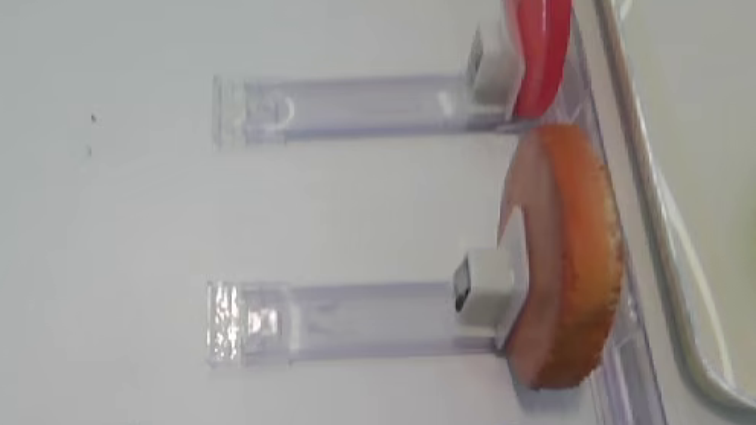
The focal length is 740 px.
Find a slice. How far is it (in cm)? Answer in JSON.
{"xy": [557, 178], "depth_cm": 24.6}
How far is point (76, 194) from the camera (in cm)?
35.9
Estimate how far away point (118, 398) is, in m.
0.316
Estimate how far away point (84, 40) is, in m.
0.399
